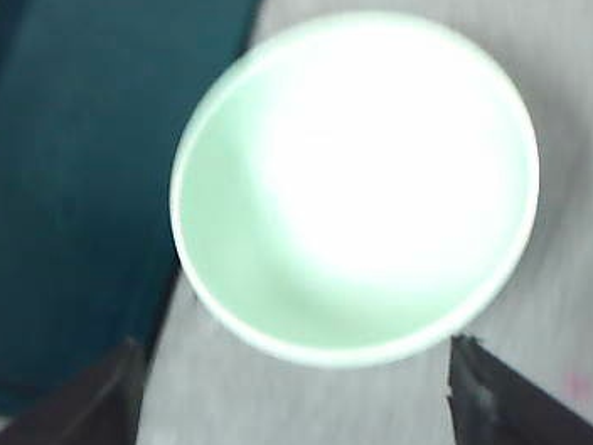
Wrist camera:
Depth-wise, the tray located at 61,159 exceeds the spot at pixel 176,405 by 5.1 cm.
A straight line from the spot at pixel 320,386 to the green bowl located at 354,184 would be 8.8 cm long.
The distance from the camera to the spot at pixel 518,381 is 10.8 cm.
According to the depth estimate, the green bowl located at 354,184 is 33.6 cm from the camera.
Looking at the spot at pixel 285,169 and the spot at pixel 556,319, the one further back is the spot at pixel 285,169.
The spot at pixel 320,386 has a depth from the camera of 31.2 cm.
